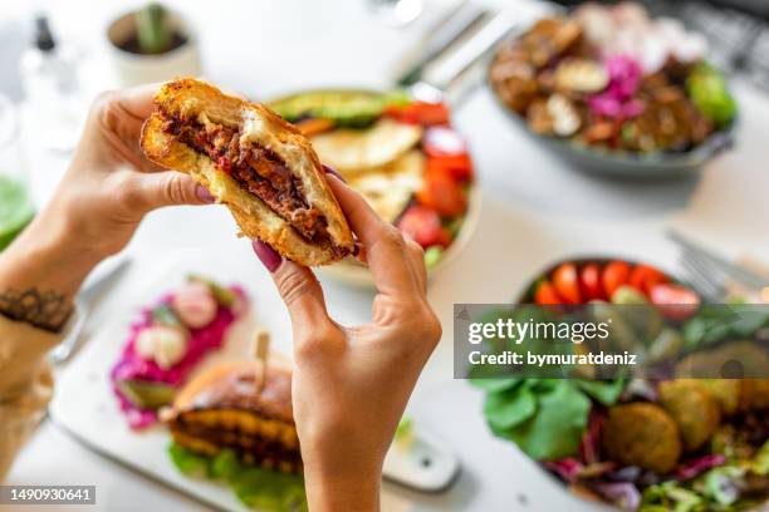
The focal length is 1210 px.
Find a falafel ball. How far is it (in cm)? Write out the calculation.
Pixel: (641, 437)
Opposite edges: (605, 423), (680, 453)
Size in the image = sqrt((680 - 605)^2 + (453 - 423)^2) = 81 px
Physical size ≈ 4.8 cm
Distance from the camera = focal length * physical size / size in the image = 1210 * 4.8 / 81 = 71.7 cm
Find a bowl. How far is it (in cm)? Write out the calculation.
Pixel: (615, 157)
Opposite edges: (486, 82), (700, 167)
Size in the image = sqrt((700 - 486)^2 + (167 - 82)^2) = 230 px
Physical size ≈ 16.9 cm
Distance from the camera = focal length * physical size / size in the image = 1210 * 16.9 / 230 = 88.9 cm
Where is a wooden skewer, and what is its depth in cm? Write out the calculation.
Pixel: (261, 359)
Opposite edges: (259, 392), (263, 330)
Size in the image = sqrt((263 - 259)^2 + (392 - 330)^2) = 62 px
Physical size ≈ 3.6 cm
Distance from the camera = focal length * physical size / size in the image = 1210 * 3.6 / 62 = 70.3 cm
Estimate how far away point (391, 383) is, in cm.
58.2
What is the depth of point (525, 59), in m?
0.95
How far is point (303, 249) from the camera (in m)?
0.61
